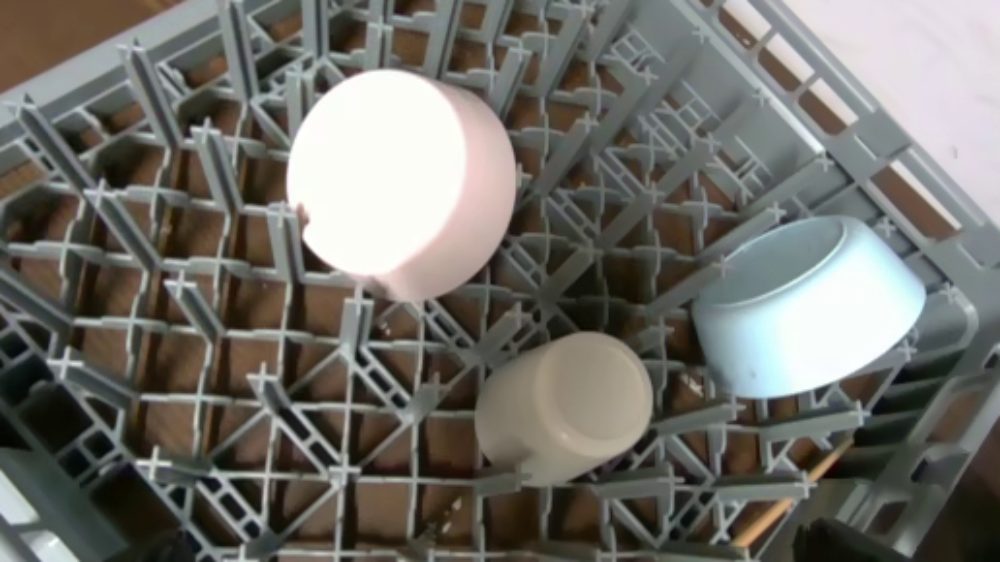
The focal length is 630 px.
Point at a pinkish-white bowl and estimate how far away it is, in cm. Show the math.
Location: (402, 183)
Edge pixels: (298, 128), (504, 232)
Span in pixels = sqrt((504 - 298)^2 + (232 - 128)^2) = 231 px
Physical span: about 11.1 cm
Depth = focal length * physical span / span in pixels = 630 * 11.1 / 231 = 30.3 cm
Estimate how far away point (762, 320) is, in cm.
31.2
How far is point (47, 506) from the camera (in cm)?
26.6
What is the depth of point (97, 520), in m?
0.298
